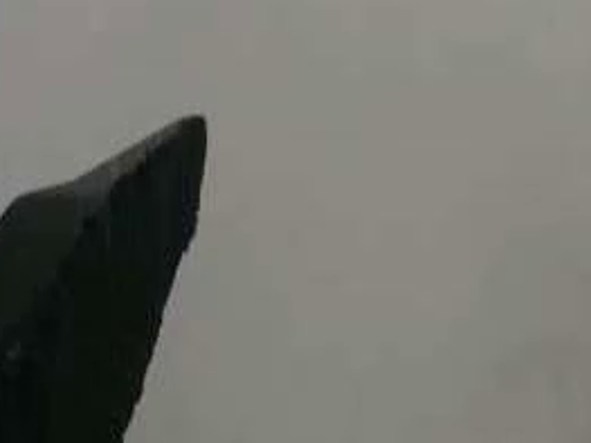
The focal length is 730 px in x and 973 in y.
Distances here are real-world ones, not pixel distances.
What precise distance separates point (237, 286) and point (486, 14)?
0.721ft

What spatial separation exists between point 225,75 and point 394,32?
0.366 feet

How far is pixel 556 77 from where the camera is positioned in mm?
437

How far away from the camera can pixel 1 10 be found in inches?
19.88

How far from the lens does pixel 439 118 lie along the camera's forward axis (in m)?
0.460

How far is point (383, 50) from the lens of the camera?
457mm

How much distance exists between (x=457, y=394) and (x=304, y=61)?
203 mm

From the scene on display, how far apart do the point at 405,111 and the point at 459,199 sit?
2.22 inches

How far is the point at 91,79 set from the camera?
1.656ft

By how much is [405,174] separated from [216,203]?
12.8 centimetres

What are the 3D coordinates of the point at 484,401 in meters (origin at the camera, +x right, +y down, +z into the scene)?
(0.133, 0.095, 0.507)

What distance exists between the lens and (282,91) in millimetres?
479

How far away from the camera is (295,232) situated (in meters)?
0.503

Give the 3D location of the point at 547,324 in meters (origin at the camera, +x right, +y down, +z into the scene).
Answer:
(0.171, 0.053, 0.482)

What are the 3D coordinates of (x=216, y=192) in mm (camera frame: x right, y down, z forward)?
(-50, -15, 507)

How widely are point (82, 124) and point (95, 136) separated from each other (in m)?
0.010

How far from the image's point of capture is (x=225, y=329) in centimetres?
53.4

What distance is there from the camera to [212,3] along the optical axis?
47.3cm
